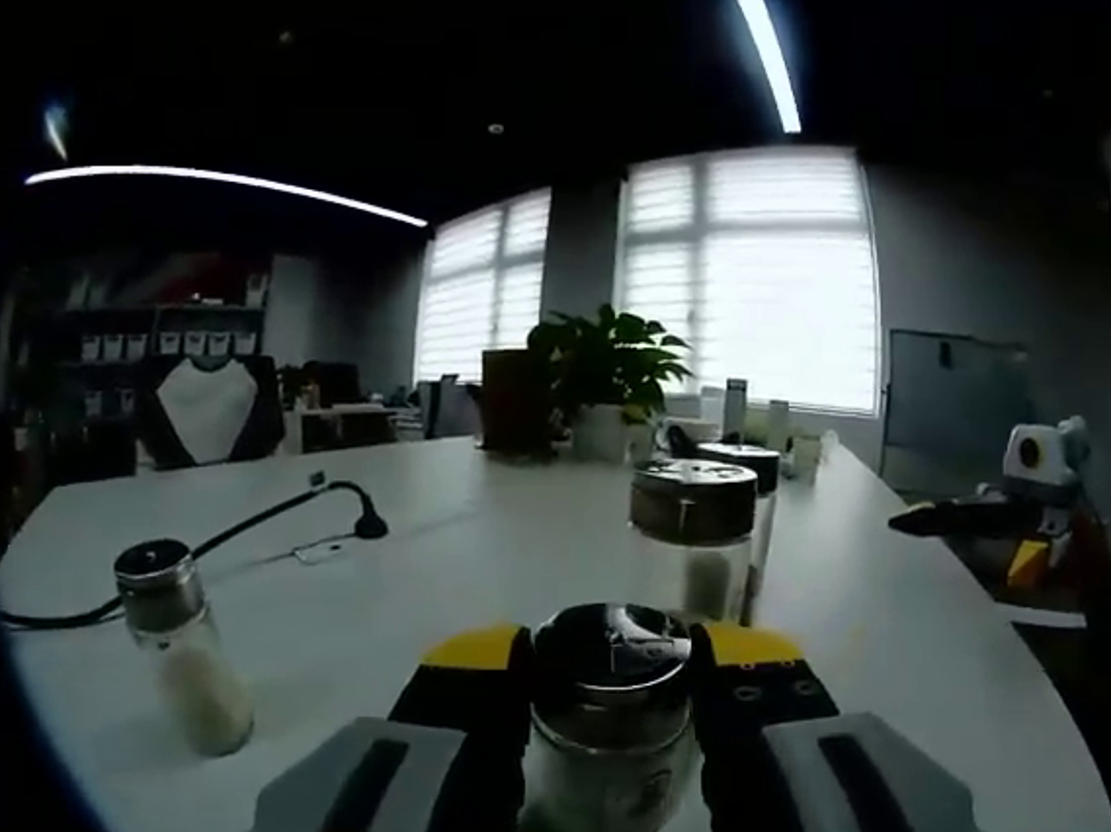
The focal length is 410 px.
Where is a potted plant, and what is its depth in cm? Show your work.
Location: (608, 364)
Edges: (539, 324), (650, 413)
Size in the image = sqrt((650 - 539)^2 + (413 - 324)^2) = 142 px
Real size: about 33.5 cm
Distance = focal length * real size / size in the image = 410 * 33.5 / 142 = 96.7 cm
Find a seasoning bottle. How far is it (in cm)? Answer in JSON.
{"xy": [612, 735], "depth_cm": 8.2}
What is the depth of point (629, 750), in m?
0.083
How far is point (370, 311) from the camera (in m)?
4.002
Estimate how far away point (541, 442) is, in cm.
93.6
